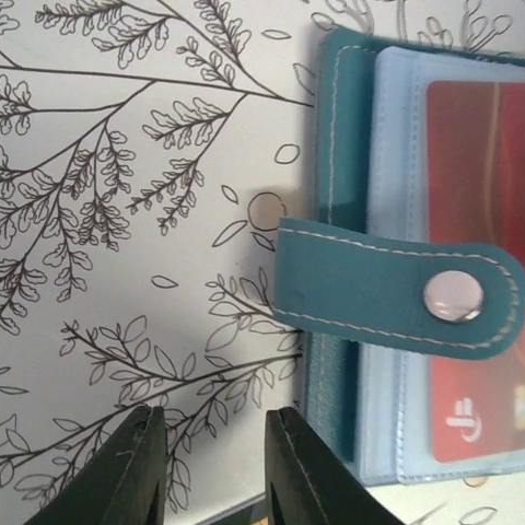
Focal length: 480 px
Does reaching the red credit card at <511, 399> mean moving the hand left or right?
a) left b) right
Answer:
b) right
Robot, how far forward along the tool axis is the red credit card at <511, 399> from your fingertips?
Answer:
1.6 cm.
